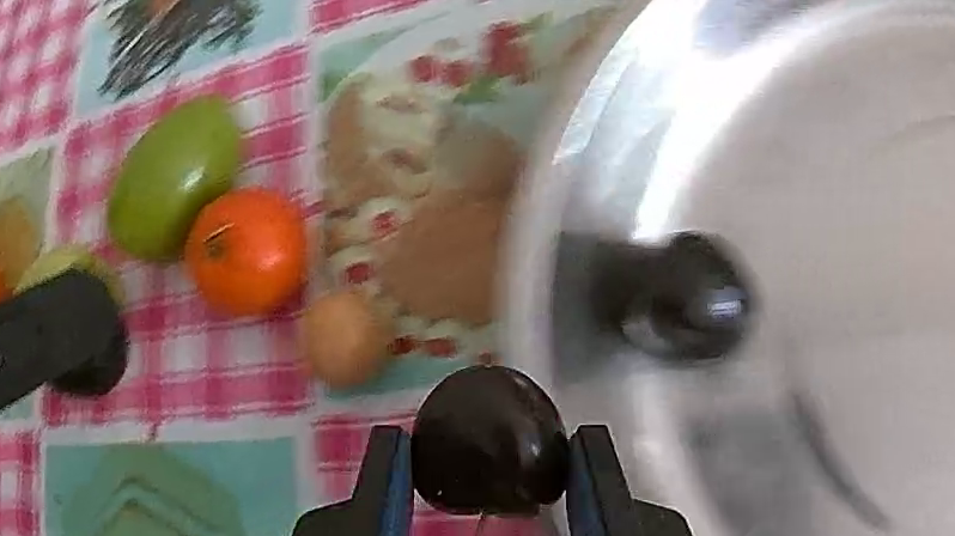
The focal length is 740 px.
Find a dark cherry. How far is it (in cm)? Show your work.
Location: (487, 439)
Opposite edges: (412, 439), (567, 439)
Apparent size = 567 - 412 = 155 px
Actual size: about 2.6 cm
Distance from the camera = focal length * actual size / apparent size = 740 * 2.6 / 155 = 12.4 cm
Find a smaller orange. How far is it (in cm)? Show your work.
Location: (248, 239)
Opposite edges: (245, 188), (245, 315)
Apparent size = 315 - 188 = 127 px
Actual size: about 3.5 cm
Distance from the camera = focal length * actual size / apparent size = 740 * 3.5 / 127 = 20.4 cm
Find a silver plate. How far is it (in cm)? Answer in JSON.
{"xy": [953, 121], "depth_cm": 16.5}
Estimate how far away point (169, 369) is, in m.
0.221
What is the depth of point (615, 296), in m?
0.169
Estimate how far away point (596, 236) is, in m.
0.169
